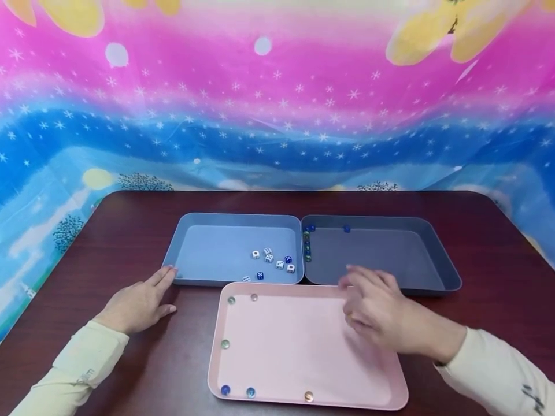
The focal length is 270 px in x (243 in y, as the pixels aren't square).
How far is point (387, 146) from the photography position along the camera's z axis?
2.001ft

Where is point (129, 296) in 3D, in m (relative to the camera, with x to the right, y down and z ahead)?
(-0.223, 0.149, 0.390)

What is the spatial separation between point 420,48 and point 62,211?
2.418 feet

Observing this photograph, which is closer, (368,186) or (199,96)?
(199,96)

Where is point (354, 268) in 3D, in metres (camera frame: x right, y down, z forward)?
(0.114, 0.101, 0.419)

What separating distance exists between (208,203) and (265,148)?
0.278 metres

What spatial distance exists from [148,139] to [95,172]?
0.249m

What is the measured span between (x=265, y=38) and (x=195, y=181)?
0.394 m

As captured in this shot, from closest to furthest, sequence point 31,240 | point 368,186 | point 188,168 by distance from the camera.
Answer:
point 31,240
point 188,168
point 368,186

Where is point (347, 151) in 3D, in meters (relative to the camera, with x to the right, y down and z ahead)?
(0.147, -0.132, 0.591)

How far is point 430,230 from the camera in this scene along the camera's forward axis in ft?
1.979

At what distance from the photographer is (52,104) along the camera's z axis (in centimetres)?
50.6

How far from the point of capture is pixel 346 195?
31.08 inches

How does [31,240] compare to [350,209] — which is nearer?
[31,240]

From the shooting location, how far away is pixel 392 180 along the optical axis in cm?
73.1

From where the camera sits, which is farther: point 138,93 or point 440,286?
point 440,286

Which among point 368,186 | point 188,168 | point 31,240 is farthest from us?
point 368,186

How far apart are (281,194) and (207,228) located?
274mm

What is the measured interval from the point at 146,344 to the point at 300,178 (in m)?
0.501

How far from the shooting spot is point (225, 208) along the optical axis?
29.93 inches

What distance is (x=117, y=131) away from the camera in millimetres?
534

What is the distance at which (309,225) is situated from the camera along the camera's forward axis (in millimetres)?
629

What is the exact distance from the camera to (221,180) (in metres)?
0.688
